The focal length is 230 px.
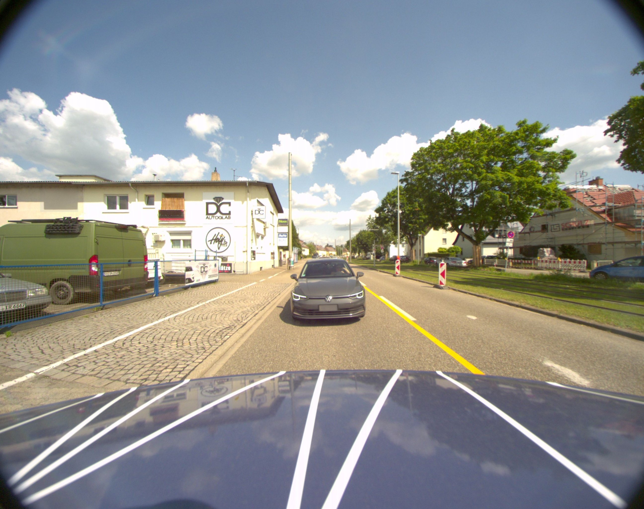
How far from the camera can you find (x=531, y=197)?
18588mm

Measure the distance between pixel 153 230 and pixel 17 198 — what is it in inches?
572

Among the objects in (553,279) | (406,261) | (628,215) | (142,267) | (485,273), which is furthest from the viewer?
(406,261)

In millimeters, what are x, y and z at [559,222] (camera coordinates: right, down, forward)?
(28262, -4089, 27077)

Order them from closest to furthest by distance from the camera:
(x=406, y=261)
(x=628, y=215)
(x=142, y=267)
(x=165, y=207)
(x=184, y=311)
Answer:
(x=184, y=311) → (x=142, y=267) → (x=165, y=207) → (x=628, y=215) → (x=406, y=261)

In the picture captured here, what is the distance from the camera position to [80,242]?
21.7 ft

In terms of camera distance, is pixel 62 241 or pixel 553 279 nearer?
pixel 62 241

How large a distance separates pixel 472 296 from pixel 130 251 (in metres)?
12.6

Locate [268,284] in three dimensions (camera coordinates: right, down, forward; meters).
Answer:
(-3.22, 1.58, 13.25)

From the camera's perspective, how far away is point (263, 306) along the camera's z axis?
24.3ft

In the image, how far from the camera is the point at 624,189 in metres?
27.6

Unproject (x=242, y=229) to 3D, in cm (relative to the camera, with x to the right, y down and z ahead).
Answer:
(-635, -219, 1789)

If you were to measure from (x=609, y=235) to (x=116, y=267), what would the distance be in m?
39.3

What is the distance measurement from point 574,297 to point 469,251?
41445mm

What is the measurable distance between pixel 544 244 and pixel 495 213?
13.5 m

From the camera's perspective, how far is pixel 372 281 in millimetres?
13839

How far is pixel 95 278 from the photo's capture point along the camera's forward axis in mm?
6739

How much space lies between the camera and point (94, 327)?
5.17m

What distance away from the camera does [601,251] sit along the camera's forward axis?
2375 centimetres

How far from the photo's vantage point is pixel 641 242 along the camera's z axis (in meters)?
20.1

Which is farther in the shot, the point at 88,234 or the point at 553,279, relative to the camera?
the point at 553,279

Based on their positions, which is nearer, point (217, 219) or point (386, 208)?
point (217, 219)

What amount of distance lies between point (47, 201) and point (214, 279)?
710 inches
